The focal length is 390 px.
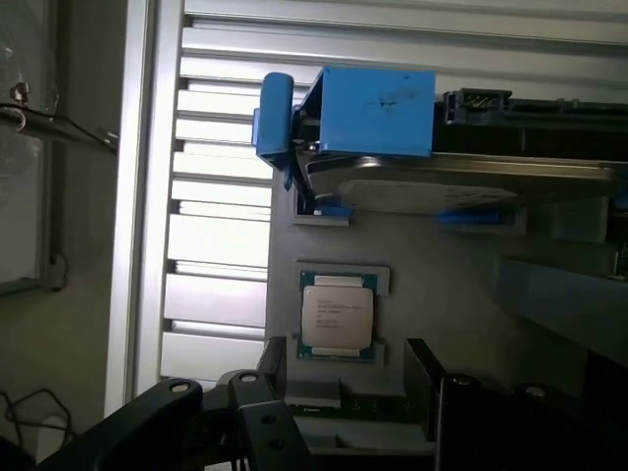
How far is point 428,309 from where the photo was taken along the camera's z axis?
242 mm

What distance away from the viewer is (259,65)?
24.8 centimetres

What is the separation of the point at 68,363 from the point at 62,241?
0.355 meters

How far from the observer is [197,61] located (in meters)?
0.249

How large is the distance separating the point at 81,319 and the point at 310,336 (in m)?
1.106

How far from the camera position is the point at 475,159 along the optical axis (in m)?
0.094

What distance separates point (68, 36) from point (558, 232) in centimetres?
127.5

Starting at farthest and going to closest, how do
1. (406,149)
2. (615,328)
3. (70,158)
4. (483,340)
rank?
1. (70,158)
2. (483,340)
3. (615,328)
4. (406,149)

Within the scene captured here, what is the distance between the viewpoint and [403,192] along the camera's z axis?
14.6cm

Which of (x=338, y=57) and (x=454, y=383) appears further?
(x=338, y=57)

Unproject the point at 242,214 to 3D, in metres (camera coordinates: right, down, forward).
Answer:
(-0.046, -0.017, 0.253)

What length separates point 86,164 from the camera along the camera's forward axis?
1072 mm

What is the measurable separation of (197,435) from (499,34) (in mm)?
274

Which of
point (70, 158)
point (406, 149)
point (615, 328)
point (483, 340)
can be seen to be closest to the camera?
point (406, 149)

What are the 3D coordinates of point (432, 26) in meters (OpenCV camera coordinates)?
(0.076, -0.135, 0.243)

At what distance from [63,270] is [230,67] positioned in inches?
42.48

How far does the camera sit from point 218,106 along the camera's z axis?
0.250m

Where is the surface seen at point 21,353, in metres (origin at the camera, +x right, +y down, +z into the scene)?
(-0.856, 0.333, 1.119)

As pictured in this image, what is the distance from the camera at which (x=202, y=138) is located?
252mm

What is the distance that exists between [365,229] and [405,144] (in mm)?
156

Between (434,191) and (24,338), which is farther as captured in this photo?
(24,338)

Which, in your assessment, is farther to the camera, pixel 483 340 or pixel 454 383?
pixel 483 340

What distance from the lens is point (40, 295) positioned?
1104 mm
